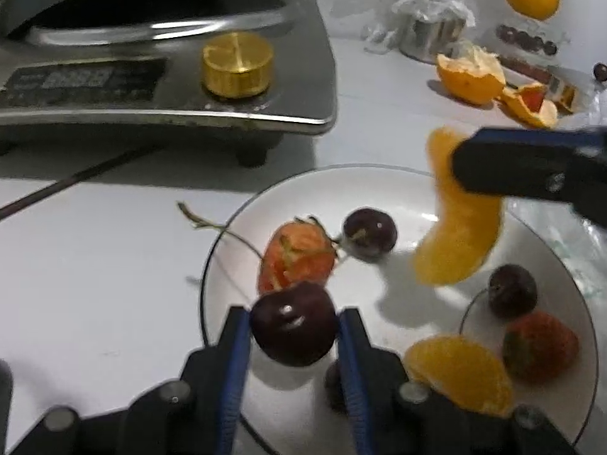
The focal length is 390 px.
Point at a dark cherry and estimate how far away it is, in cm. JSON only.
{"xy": [292, 323], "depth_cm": 11.0}
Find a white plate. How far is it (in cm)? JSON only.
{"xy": [294, 194], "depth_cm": 20.0}
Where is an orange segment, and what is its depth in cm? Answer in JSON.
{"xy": [460, 232], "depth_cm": 13.6}
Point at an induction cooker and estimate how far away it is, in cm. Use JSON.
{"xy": [143, 82], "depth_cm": 20.6}
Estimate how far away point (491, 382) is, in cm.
12.0
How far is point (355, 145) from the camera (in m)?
0.310
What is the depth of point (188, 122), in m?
0.197
